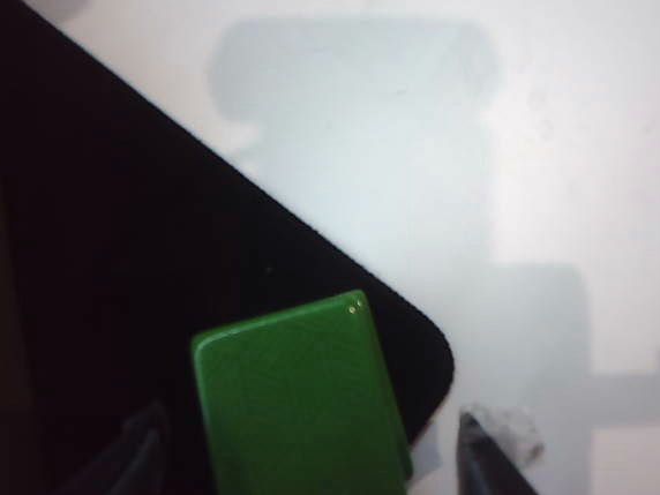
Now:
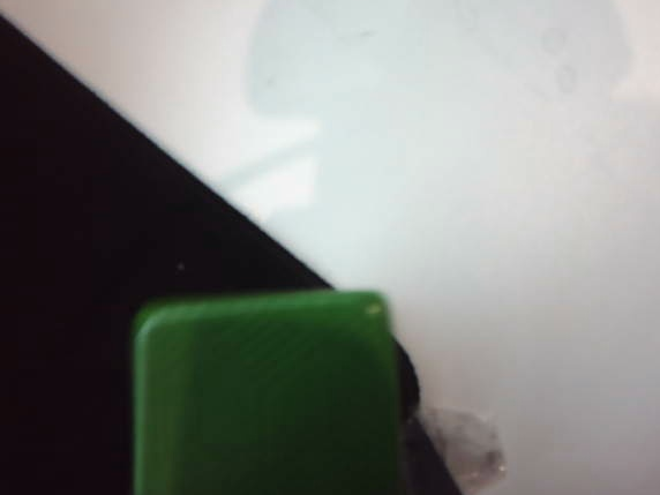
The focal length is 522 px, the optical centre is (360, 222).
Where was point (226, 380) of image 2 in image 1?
[370, 326]
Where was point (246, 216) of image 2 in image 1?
[306, 226]
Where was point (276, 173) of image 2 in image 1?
[328, 193]
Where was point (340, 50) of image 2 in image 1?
[375, 101]
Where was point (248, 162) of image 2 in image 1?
[306, 184]
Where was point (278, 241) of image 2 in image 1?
[331, 245]
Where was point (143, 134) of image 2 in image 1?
[223, 162]
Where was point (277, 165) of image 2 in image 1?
[329, 187]
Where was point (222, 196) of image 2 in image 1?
[286, 211]
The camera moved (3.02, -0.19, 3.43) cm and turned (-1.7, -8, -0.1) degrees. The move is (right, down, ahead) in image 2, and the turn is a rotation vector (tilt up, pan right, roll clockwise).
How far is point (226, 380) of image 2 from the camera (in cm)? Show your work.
Match in image 1: (370, 326)
Lens distortion: small
With the camera's turn undone = (370, 326) rotated by (1.7, 8, 0.1) degrees = (443, 311)
Disparity in x = 443 - 226 = 217 px
Pixels from centre = 443 - 360 = 83 px
Depth = (focal length * move right - pixels from centre * move ahead) / disparity = (522 * 3.02 - 83 * 3.43) / 217 = (1576.44 - 284.69) / 217 = 1291.75 / 217 = 6.0 cm
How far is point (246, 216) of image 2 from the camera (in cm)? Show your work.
Match in image 1: (306, 226)
Lens distortion: small
With the camera's turn undone = (306, 226) rotated by (1.7, 8, 0.1) degrees = (379, 210)
Disparity in x = 379 - 246 = 133 px
Pixels from centre = 379 - 360 = 19 px
Depth = (focal length * move right - pixels from centre * move ahead) / disparity = (522 * 3.02 - 19 * 3.43) / 133 = (1576.44 - 65.17) / 133 = 1511.27 / 133 = 11.4 cm
